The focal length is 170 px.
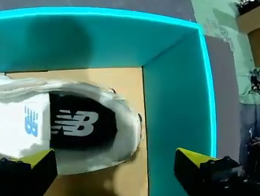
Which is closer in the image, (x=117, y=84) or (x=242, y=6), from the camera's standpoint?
(x=117, y=84)

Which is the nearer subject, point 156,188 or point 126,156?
point 126,156

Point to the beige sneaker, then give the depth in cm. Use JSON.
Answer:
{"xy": [17, 125], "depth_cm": 12.3}

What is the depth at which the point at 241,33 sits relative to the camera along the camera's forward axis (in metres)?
1.695

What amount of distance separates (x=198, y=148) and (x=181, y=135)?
2.9 centimetres

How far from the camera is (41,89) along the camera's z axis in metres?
0.130

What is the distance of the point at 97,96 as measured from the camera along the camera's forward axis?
14.5 cm

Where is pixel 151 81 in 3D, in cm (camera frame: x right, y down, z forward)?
(3.1, -2.3, 23.4)

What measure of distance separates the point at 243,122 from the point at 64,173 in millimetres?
1937

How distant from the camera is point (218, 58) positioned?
1.142ft

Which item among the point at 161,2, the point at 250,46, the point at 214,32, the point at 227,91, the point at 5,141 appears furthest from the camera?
the point at 250,46

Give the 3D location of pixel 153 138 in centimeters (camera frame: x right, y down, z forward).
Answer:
(3.5, 5.8, 23.4)

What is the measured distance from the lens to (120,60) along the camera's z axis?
0.703 ft

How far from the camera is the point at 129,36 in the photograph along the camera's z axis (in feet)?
0.481

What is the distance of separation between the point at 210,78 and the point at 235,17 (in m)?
2.299

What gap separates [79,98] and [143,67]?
0.119m

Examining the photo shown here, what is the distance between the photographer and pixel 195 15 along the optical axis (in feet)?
4.594

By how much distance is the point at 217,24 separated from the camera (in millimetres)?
1516
